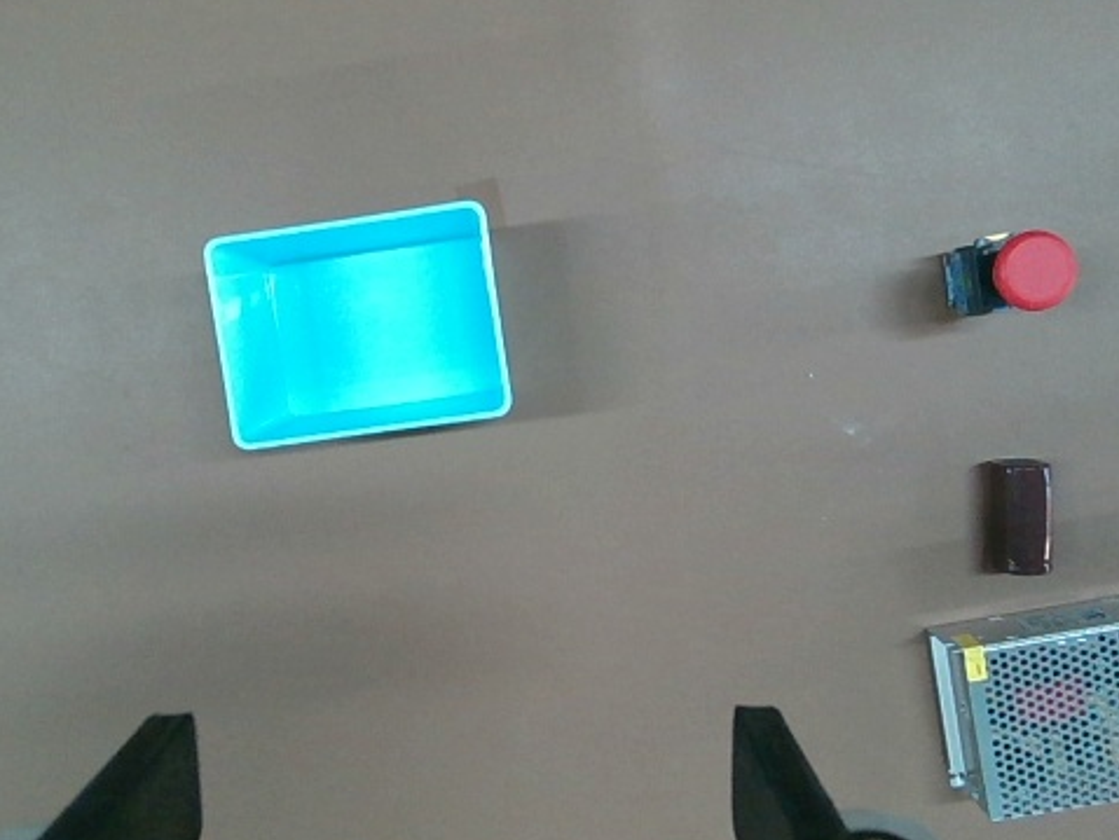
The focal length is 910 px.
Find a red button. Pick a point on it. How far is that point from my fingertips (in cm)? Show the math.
Where the fingertips would meet: pixel (470, 732), depth ~ 16.4 cm
Red button: pixel (1038, 267), depth ~ 43.2 cm
Ahead = object depth - fingertip depth = 43.2 - 16.4 = 26.8 cm
Right of the fingertips ~ 25.5 cm
Down from the fingertips ~ -12.0 cm
Total distance = sqrt(ahead**2 + right**2 + down**2) = sqrt(26.8**2 + 25.5**2 + (-12.0)**2) = 38.9 cm
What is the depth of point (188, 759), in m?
0.146
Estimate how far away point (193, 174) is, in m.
0.521
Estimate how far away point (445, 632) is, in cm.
53.5
